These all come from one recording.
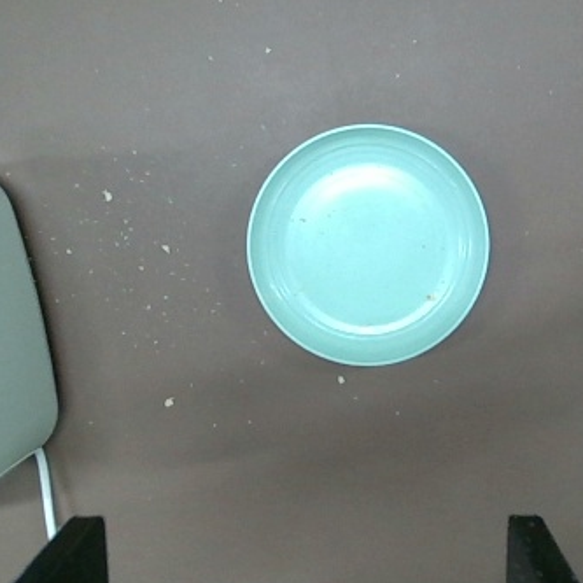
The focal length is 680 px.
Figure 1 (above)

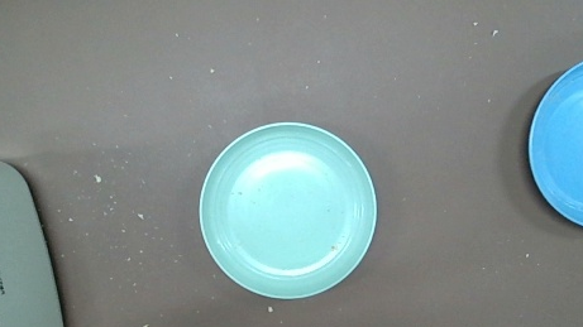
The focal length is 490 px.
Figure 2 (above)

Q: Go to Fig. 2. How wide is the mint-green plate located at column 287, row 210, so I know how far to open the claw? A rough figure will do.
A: Best guess: 201 millimetres.
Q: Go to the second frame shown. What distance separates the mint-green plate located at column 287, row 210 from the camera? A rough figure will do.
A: Roughly 570 millimetres.
